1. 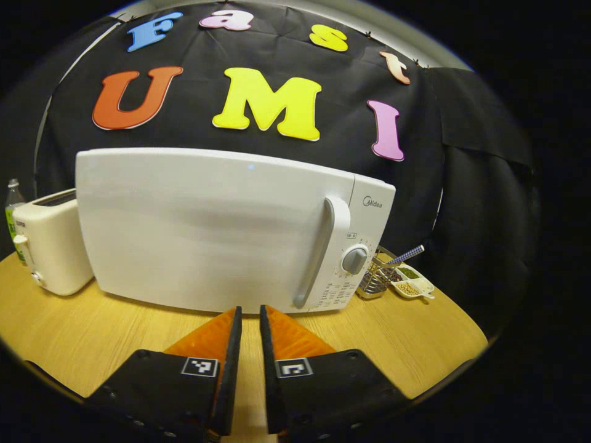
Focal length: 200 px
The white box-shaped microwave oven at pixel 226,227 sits 18.3 cm from the camera.
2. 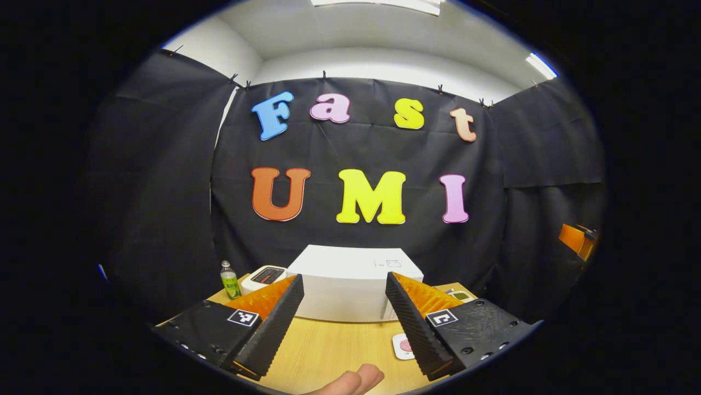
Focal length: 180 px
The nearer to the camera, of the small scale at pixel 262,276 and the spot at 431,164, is the small scale at pixel 262,276.
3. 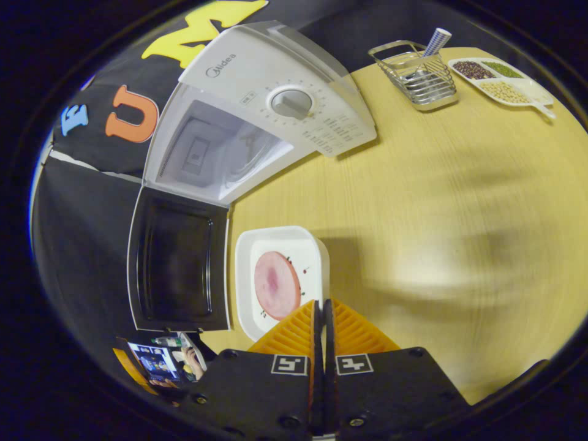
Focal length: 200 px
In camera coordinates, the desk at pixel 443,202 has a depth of 15.6 cm.
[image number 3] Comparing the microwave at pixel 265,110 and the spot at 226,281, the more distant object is the spot at 226,281.
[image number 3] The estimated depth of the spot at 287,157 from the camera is 28.3 cm.
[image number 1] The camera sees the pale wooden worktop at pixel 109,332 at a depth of 12.2 cm.
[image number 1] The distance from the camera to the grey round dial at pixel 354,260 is 23.9 cm.
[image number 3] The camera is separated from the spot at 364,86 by 26.2 cm.
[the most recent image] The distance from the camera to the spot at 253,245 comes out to 25.0 cm.
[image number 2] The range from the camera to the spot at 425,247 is 79.2 cm.
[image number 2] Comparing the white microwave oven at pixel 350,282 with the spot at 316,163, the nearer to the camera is the white microwave oven at pixel 350,282.
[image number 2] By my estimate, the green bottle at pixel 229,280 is 45.1 cm from the camera.
